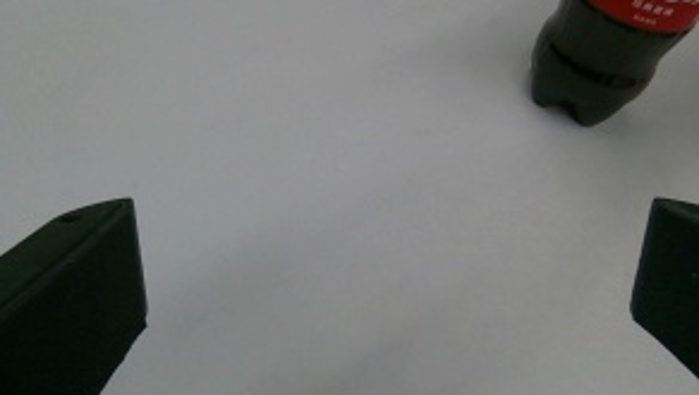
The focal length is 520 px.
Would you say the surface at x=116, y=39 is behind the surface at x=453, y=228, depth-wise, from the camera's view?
Yes
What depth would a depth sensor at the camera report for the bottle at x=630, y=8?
The depth is 23.4 cm.
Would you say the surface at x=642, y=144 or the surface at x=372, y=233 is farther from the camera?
I think the surface at x=642, y=144.
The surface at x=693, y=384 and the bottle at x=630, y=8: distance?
It's about 16.5 cm.
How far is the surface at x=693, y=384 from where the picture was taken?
About 21.1 cm from the camera.
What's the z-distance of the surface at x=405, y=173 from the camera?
Looks like 25.2 cm.
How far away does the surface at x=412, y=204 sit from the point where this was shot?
Its depth is about 24.2 cm.
